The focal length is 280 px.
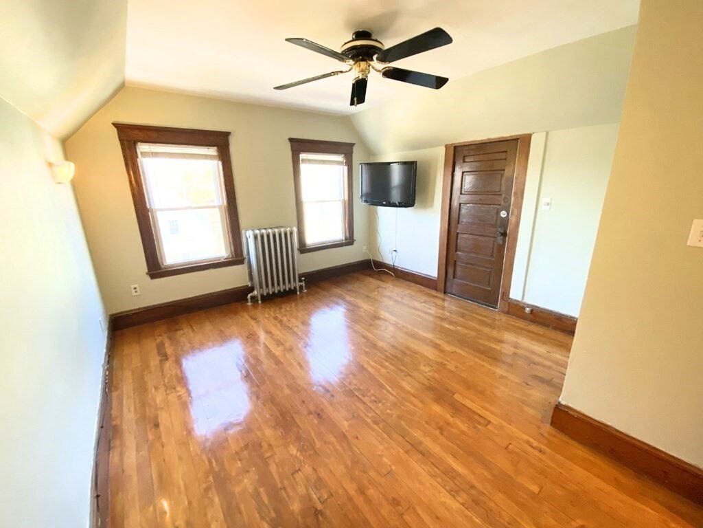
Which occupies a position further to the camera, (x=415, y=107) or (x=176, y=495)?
(x=415, y=107)

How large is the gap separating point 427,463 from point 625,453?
106 centimetres

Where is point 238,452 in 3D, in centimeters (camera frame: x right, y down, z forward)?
(-65, 109, 165)

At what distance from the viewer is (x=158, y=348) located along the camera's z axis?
2.71 metres

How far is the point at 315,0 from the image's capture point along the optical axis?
1.54 m

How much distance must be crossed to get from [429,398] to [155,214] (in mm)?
3248

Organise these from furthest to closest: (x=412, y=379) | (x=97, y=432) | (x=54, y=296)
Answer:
(x=412, y=379)
(x=97, y=432)
(x=54, y=296)

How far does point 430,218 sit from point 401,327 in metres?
1.77

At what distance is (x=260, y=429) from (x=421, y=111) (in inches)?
138

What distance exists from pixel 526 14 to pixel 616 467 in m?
2.61

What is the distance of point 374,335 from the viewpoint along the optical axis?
2893mm

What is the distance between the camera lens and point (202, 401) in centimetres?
204

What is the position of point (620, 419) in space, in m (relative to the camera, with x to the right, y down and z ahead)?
(1.47, 0.85, 1.56)

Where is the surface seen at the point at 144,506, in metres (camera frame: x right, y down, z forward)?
(-1.00, 1.17, 1.37)

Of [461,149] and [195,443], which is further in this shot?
[461,149]

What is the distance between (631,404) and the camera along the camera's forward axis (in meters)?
1.51

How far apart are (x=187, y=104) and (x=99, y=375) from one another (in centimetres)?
270

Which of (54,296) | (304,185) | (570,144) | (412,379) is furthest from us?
(304,185)

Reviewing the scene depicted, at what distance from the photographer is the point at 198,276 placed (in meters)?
3.45

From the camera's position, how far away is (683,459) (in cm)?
140

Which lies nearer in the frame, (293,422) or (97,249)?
(293,422)

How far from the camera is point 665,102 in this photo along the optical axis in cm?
122

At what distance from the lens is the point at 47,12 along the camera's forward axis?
0.96 m
